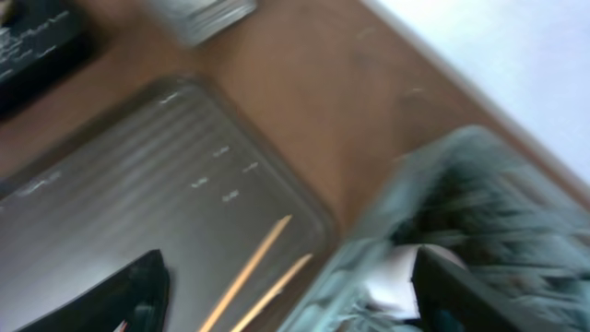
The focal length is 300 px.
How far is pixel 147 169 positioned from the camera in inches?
13.51

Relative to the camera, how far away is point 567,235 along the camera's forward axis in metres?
0.322

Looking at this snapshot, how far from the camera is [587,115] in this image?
14.44 inches

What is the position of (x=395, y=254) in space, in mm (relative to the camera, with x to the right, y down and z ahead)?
(99, 86, 286)

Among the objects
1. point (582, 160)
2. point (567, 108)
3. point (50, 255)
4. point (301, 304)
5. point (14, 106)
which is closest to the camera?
point (301, 304)

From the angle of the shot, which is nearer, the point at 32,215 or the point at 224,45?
the point at 32,215

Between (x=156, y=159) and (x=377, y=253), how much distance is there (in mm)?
262

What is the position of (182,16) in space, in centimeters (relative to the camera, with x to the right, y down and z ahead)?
(-12.5, -17.0, 34.0)

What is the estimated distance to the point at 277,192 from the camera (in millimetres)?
357

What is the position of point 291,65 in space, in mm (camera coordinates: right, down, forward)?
(-1, -137, 412)

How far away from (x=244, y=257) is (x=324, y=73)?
10.41 inches

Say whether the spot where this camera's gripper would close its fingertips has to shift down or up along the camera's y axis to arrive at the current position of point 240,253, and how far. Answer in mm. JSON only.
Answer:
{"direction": "down", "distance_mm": 64}

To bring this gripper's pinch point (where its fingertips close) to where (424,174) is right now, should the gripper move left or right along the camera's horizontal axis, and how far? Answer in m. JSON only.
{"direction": "right", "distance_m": 0.139}

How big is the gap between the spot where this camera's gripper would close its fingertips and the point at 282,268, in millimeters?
253

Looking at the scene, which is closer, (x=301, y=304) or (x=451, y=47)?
(x=301, y=304)

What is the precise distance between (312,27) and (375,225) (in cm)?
29.7

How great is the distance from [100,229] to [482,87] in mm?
533

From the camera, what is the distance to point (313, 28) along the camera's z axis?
43.5 cm

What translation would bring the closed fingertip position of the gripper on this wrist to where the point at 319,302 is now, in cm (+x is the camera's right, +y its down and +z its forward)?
(2.5, 9.4, 18.2)

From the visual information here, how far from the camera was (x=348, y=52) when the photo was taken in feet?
1.418

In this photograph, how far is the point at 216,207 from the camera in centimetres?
34.2

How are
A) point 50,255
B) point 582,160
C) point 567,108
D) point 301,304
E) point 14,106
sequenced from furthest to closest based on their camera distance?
point 582,160 → point 567,108 → point 14,106 → point 50,255 → point 301,304

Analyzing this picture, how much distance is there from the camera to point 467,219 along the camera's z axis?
1.226 feet

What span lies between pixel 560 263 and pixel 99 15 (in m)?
0.656

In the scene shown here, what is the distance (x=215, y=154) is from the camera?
0.359 m

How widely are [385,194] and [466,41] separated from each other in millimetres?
243

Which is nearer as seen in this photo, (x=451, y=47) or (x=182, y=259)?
(x=182, y=259)
